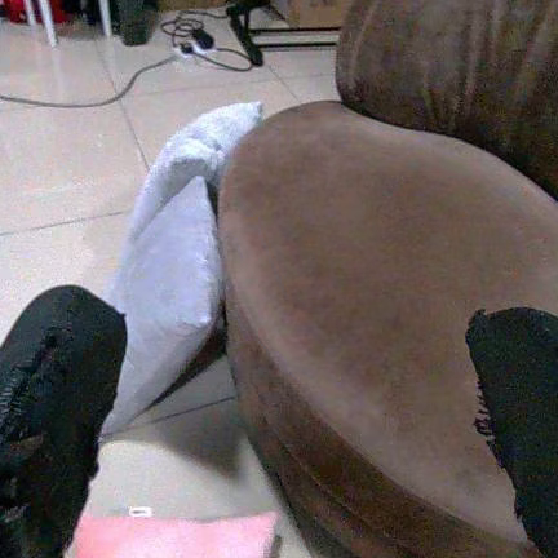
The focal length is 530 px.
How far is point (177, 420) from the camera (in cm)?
90.0
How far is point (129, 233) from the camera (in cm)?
98.5
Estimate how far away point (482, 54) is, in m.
0.820
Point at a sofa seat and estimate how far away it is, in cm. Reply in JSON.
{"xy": [401, 305], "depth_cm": 58.0}
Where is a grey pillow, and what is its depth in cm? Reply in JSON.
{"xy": [168, 260], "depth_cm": 70.6}
